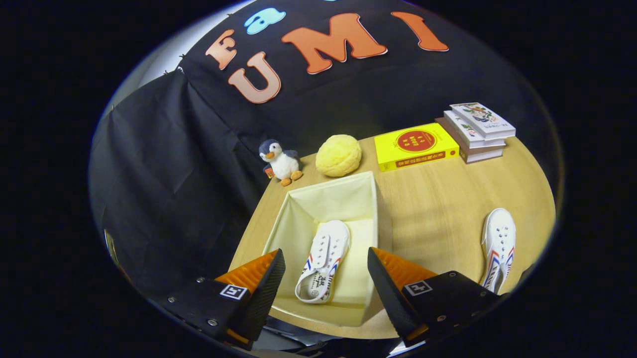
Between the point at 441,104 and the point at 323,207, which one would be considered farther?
the point at 441,104

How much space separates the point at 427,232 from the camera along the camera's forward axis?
28.3 cm

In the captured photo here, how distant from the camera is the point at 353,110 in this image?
26.40 inches

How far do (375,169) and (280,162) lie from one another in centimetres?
38.6

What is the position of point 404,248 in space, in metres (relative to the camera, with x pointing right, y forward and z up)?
(0.168, 0.286, -0.150)

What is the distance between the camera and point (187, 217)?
65.8 cm

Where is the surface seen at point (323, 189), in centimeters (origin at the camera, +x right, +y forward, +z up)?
(0.0, 31.9, -0.8)

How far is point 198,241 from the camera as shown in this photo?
669 millimetres

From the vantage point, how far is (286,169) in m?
0.682

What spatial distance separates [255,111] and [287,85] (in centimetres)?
28.9

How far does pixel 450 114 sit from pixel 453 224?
49.0 cm

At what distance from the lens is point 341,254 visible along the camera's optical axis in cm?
31.9

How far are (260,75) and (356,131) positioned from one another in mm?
611

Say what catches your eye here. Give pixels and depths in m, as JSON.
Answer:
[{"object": "counter", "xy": [438, 199], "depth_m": 0.323}]

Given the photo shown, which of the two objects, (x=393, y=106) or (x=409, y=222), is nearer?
(x=409, y=222)

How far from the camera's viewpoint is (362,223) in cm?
38.2

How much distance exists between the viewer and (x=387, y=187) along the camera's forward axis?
0.434 m

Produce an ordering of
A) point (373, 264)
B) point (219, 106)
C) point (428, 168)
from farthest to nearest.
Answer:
point (219, 106) → point (428, 168) → point (373, 264)
